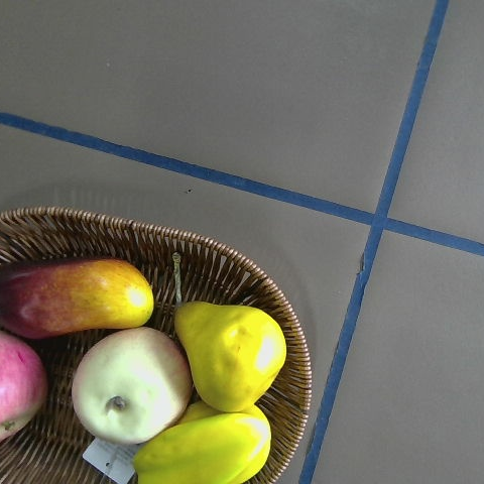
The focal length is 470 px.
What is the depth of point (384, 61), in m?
0.383
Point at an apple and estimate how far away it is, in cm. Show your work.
Pixel: (132, 380)
Edges: (100, 339), (160, 431)
Span in the image = √((160 − 100)² + (431 − 339)²) = 110 px
Physical span ≈ 7.7 cm
Distance = focal length × physical span / span in the image = 470 × 7.7 / 110 = 32.9 cm
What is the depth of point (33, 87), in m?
0.388
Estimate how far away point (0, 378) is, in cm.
31.9
